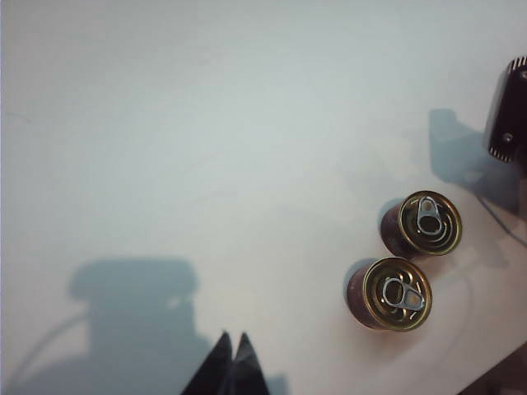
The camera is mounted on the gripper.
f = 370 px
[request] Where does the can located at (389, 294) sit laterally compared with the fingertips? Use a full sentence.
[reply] Measured left/right from the fingertips, the can located at (389, 294) sits 9.6 cm right.
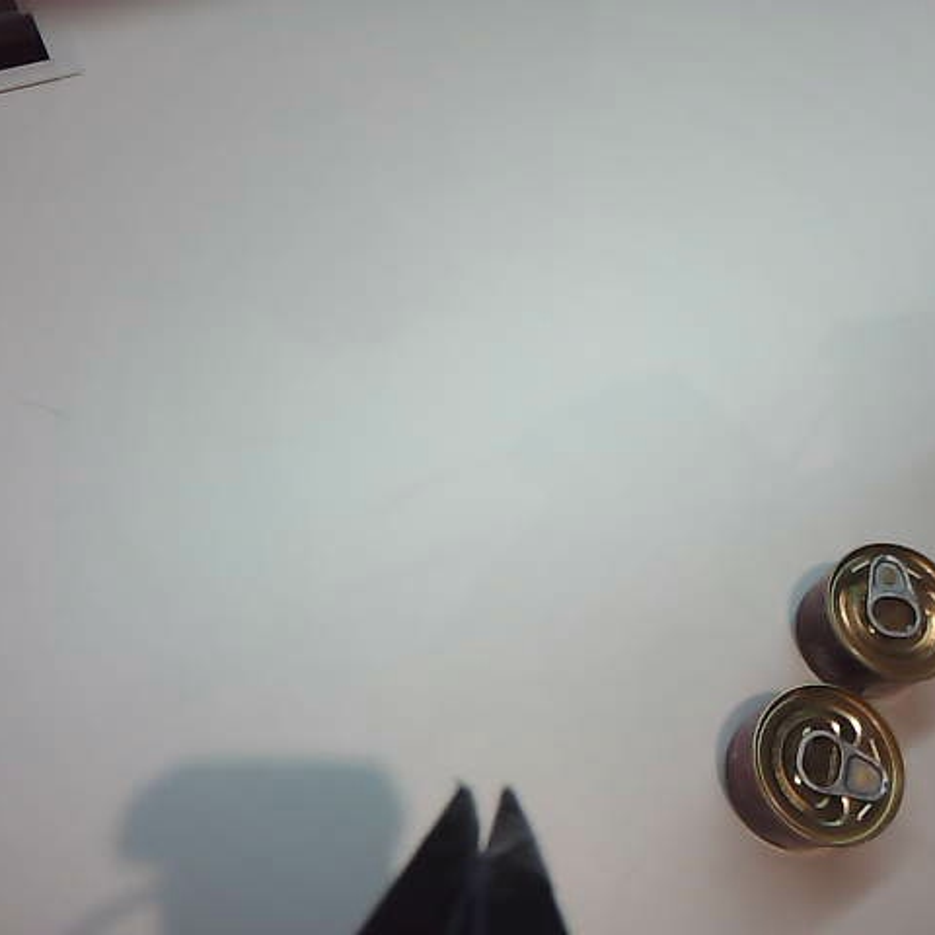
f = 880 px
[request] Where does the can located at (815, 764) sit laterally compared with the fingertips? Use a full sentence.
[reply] Measured left/right from the fingertips, the can located at (815, 764) sits 9.2 cm right.
